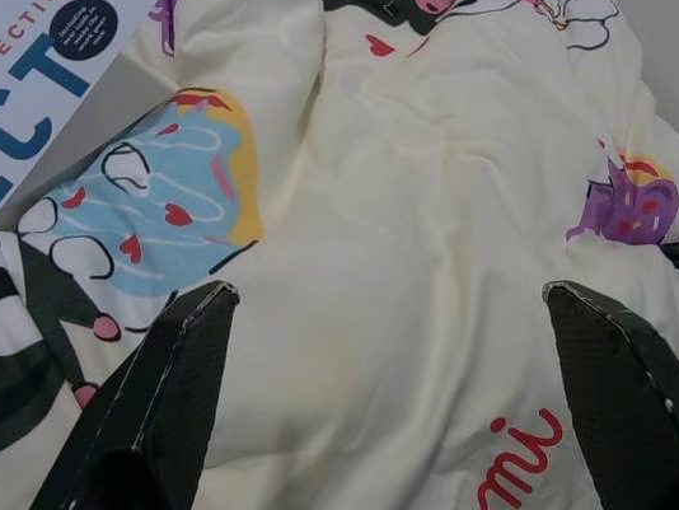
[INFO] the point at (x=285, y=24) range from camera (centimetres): 34
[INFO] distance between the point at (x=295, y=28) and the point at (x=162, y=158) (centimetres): 14
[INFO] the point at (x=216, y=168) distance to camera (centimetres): 28
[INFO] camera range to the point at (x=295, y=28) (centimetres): 34
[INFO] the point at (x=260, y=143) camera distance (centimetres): 30
